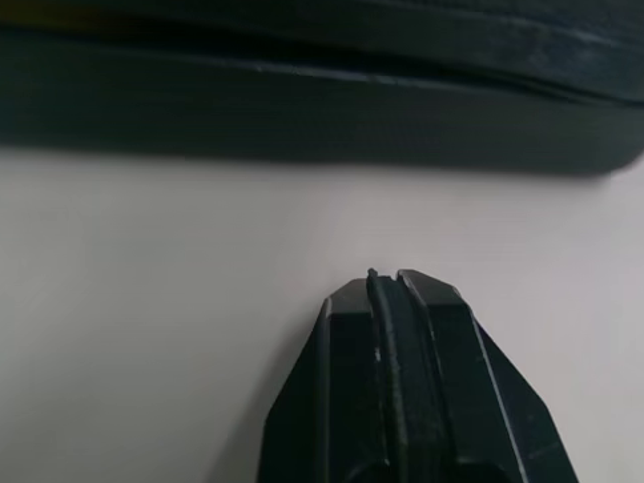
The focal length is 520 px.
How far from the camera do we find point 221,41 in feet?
0.268

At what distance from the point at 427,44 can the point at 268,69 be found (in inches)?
1.05

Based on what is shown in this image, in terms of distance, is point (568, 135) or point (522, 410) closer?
point (522, 410)

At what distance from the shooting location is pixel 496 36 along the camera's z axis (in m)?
0.086

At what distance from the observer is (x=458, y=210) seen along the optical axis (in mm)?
111

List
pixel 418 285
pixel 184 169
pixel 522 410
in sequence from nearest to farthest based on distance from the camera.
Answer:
pixel 522 410, pixel 418 285, pixel 184 169

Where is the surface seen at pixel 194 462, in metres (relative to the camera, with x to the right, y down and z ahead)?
(-0.019, 0.033, 0.079)

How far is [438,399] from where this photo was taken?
0.060 m

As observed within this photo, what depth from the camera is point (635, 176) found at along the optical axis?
0.127m

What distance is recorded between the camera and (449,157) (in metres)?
0.112

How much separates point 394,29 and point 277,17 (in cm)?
1.8

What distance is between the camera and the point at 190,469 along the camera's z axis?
0.079 m

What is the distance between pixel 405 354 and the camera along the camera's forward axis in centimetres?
6.5

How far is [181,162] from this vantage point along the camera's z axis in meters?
0.105

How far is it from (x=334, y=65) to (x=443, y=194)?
41mm

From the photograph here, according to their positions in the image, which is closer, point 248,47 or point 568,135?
point 248,47

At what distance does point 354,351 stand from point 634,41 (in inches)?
3.00

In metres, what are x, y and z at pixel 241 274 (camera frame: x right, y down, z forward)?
(-0.015, 0.006, 0.096)

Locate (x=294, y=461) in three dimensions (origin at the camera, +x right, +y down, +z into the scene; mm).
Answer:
(-3, 24, 57)

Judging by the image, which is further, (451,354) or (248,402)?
(248,402)

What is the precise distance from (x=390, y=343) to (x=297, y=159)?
0.054 meters

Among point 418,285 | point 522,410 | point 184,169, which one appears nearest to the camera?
point 522,410

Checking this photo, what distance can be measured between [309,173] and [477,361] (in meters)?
0.059
